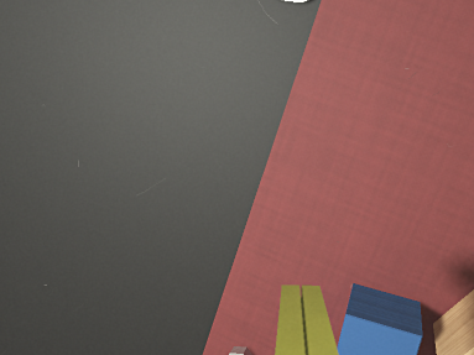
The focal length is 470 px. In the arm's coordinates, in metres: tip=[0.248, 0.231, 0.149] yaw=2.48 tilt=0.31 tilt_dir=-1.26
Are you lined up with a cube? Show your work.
Cube: pixel (380, 340)
Going straight down, the gripper lands at: (342, 206)
Gap right in the image ≈ 0.028 m
Gap up in the image ≈ -0.059 m
Image right, in the arm's axes = (cos(yaw), sin(yaw)) = (cos(2.48), sin(2.48)) = (-0.789, 0.614)
Image up, in the arm's axes = (-sin(yaw), cos(yaw)) = (-0.614, -0.789)
Move = gap right * image right + gap up * image up = 0.028 * (-0.789, 0.614) + (-0.059) * (-0.614, -0.789) = (0.014, 0.064) m
Goal = tip + move = (0.248, 0.231) + (0.014, 0.064) = (0.262, 0.295) m
Length of the move = sqrt(0.014^2 + 0.064^2) = 0.066 m
Lined up (within 0.02 m)? 0.066 >= 0.02, so no
